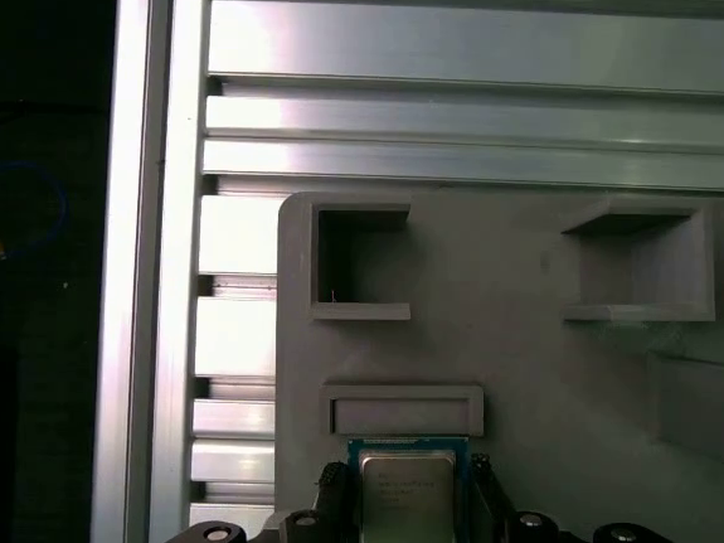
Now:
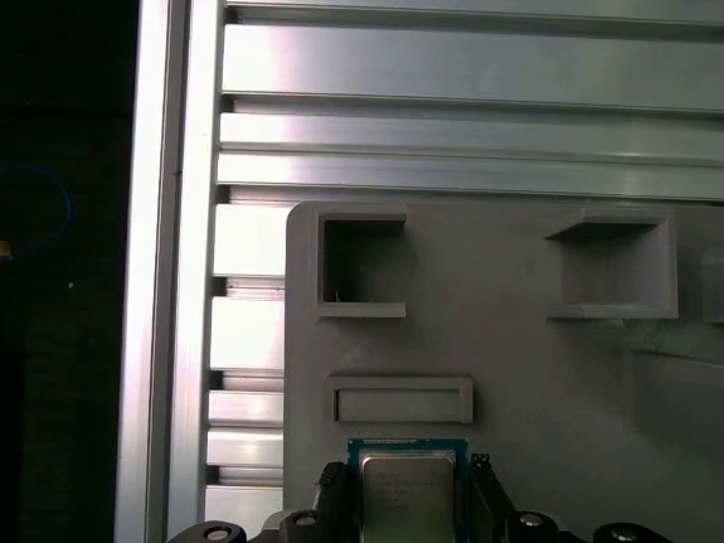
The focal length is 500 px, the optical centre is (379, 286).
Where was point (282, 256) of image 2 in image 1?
[274, 252]
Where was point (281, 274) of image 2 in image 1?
[273, 271]
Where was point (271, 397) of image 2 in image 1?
[262, 406]
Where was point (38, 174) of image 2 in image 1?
[32, 172]
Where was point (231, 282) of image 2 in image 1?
[218, 281]
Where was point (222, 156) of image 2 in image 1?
[208, 143]
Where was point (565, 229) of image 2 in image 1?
[586, 223]
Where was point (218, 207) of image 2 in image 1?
[204, 198]
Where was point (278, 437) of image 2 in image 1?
[270, 451]
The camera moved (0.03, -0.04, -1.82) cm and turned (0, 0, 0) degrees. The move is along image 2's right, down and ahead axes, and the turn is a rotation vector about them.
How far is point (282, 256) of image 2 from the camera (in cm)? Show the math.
Same point in image 1: (274, 252)
Lens distortion: small
With the camera's turn undone = (274, 252) rotated by (0, 0, 0) degrees = (274, 252)
Shift in x = 274 − 282 = -8 px, too small to triangulate
Depth by eye ≈ 21.4 cm
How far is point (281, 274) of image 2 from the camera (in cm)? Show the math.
Same point in image 1: (273, 271)
Lens distortion: small
With the camera's turn undone = (273, 271) rotated by (0, 0, 0) degrees = (273, 271)
Shift in x = 273 − 281 = -8 px, too small to triangulate
Depth by eye ≈ 21.4 cm
